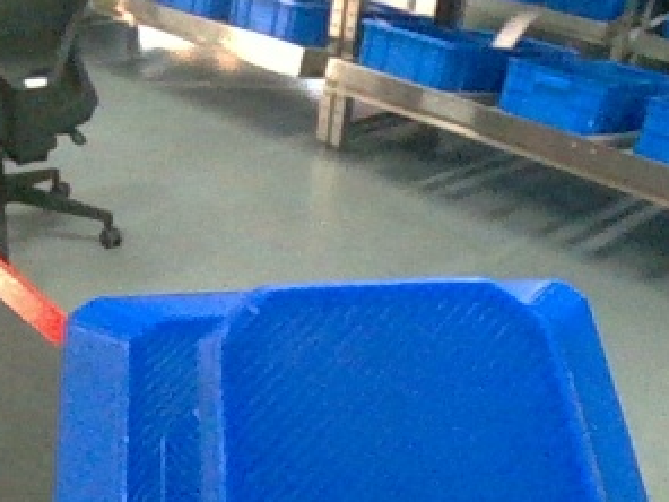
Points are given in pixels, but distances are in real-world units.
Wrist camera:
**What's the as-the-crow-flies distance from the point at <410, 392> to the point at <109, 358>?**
Somewhere around 0.9 inches.

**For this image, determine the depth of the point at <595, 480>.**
2.5 inches from the camera.

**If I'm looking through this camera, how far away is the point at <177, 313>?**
It's roughly 2.9 inches from the lens.

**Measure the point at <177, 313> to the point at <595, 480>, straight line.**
Straight line: 1.3 inches.

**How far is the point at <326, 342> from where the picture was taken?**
2.7 inches, roughly.

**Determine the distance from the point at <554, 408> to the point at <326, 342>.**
Around 0.7 inches, point to point.

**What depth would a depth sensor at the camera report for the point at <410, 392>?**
Estimated at 2.6 inches.

